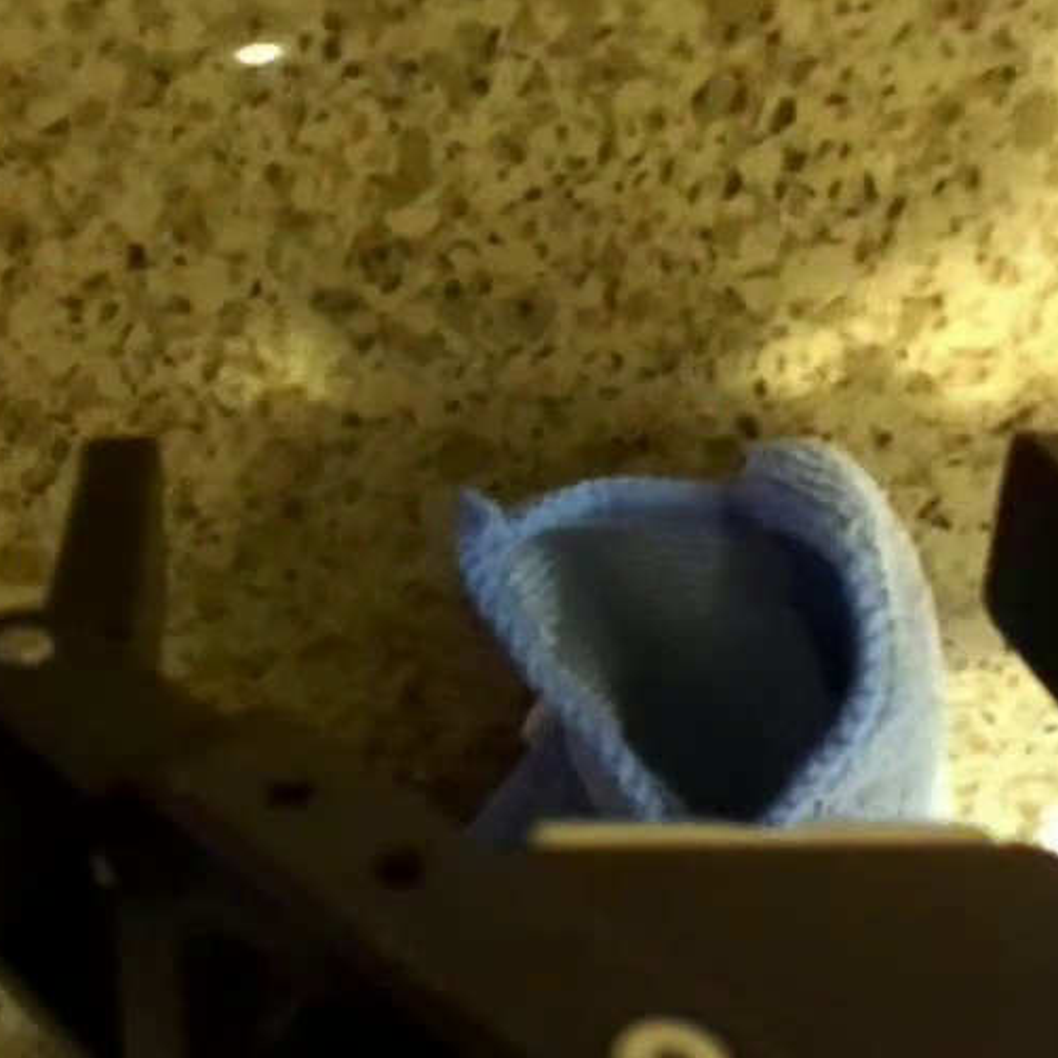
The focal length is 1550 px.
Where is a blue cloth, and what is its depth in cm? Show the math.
Location: (707, 610)
Edge pixels: (508, 651), (933, 626)
Size in the image = sqrt((933 - 508)**2 + (651 - 626)**2) = 426 px
True size ~ 5.1 cm
Depth = focal length * true size / size in the image = 1550 * 5.1 / 426 = 18.6 cm
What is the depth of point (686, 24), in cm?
19.4
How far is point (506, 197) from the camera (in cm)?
20.1
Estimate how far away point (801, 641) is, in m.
0.196
